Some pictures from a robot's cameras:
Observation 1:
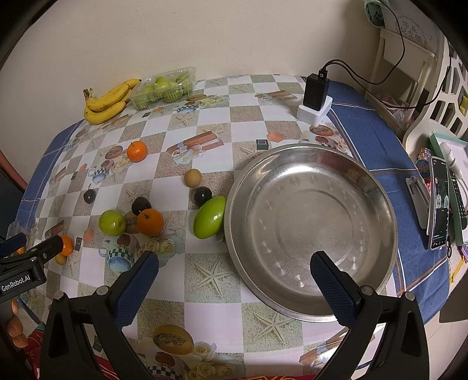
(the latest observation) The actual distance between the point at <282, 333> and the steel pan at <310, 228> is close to 5 inches.
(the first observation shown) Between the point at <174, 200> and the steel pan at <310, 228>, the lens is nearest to the steel pan at <310, 228>.
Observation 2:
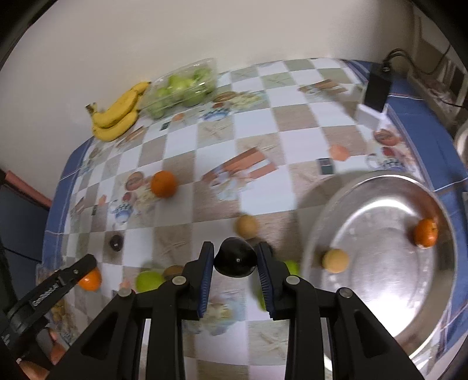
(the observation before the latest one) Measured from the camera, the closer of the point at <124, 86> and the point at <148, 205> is the point at <148, 205>.
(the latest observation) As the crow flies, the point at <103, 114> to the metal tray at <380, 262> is 26 inches.
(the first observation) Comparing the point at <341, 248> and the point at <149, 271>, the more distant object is the point at <341, 248>.
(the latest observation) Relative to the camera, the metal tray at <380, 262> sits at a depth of 6 inches.
